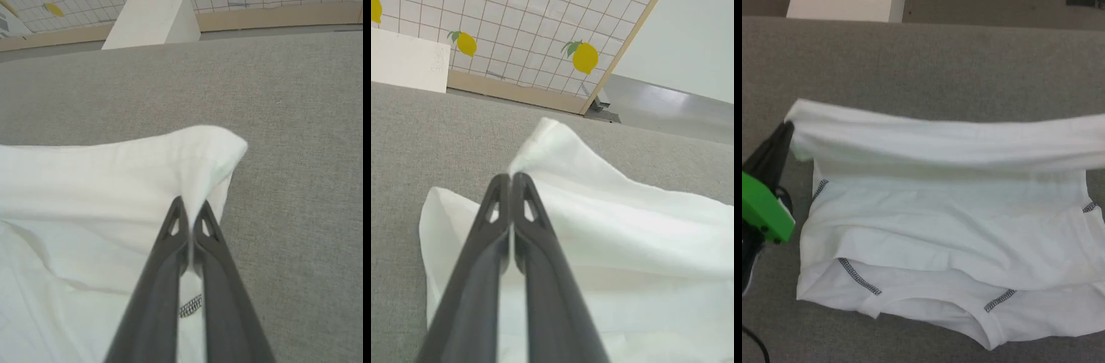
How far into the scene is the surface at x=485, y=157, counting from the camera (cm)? 28.9 centimetres, roughly.
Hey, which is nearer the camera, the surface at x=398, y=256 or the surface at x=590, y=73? the surface at x=398, y=256
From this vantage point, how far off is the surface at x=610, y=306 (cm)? The depth is 23.7 centimetres.
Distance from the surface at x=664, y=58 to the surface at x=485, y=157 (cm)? The distance is about 109.6 centimetres.
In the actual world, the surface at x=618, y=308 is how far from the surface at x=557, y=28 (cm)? ~75.1 centimetres
